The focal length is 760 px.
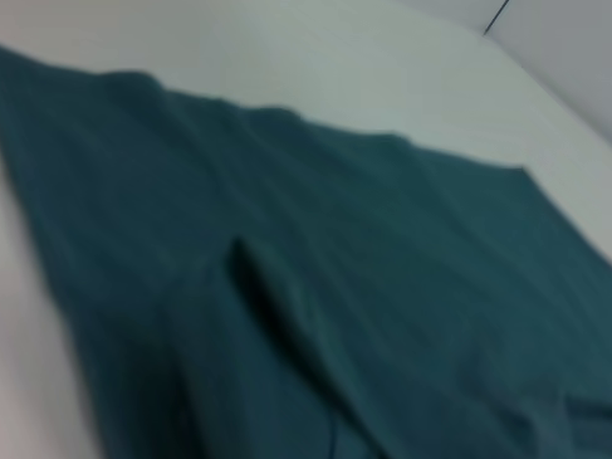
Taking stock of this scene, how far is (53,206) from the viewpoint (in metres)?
0.358

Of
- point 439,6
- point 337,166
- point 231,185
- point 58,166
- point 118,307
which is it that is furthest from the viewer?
point 439,6

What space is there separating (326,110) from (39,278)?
1.175 feet

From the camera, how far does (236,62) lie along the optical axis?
619mm

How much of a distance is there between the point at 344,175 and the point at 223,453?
303 mm

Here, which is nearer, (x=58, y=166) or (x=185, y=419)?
(x=185, y=419)

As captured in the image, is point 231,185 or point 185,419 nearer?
point 185,419

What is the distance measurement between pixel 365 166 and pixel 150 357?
11.70 inches

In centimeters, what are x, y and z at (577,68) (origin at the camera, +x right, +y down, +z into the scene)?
(38.1, -22.7, 109.9)

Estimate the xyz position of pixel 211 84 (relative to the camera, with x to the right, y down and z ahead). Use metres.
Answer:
(-0.070, -0.107, 0.562)

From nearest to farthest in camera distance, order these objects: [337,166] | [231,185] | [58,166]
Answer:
[58,166] → [231,185] → [337,166]

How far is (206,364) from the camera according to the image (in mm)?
276

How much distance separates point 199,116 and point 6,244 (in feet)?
0.651

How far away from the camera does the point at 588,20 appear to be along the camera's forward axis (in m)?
1.090

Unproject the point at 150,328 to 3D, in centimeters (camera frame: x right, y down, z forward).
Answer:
(-6.6, 4.2, 32.3)

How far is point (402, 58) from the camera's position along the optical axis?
2.868ft

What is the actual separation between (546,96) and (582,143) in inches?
5.37

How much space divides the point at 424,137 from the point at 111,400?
47.1 cm

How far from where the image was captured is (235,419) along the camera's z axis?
268 millimetres

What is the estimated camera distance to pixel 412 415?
35.5cm

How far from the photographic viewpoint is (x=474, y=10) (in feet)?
3.846

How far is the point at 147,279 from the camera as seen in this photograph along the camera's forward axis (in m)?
0.347

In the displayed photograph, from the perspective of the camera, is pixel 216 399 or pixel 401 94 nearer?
pixel 216 399
